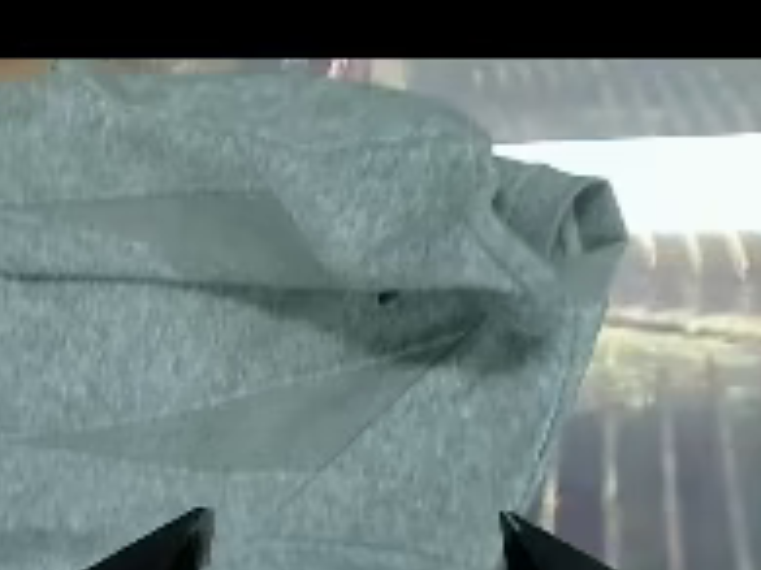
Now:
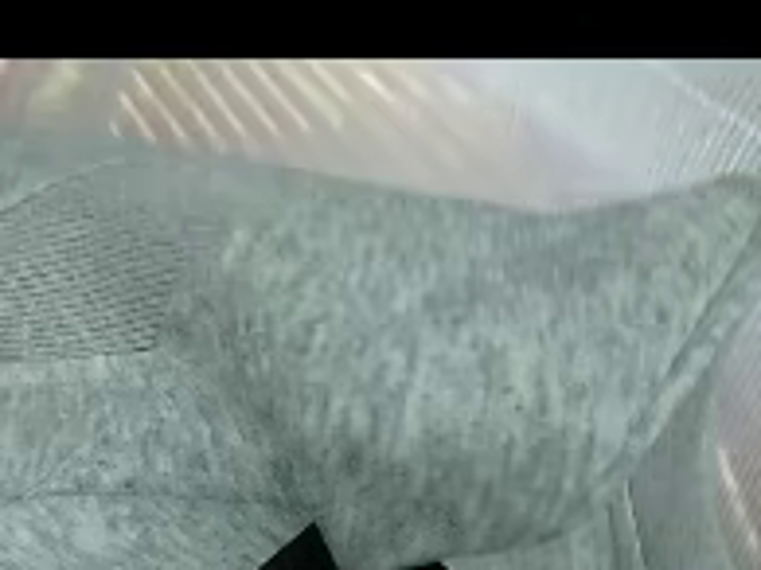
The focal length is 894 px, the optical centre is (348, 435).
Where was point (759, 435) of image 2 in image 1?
[716, 392]
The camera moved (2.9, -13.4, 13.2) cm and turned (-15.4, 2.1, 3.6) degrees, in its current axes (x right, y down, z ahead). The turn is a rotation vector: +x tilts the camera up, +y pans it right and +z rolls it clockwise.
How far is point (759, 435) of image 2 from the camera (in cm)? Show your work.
Match in image 1: (716, 392)
Lens distortion: small
Without the rotation = (716, 392) rotated by (15.4, -2.1, -3.6) degrees = (686, 121)
Parallax in y = 121 - 435 = -314 px
Pixels from centre = 121 - 435 = -314 px
Depth = (focal length × move down - pixels from centre × move ahead) / parallax = (894 × (-13.4) - (-314) × 13.2) / (-314) = (-11979.6 - (-4144.8)) / (-314) = -7834.8 / (-314) = 25.0 cm
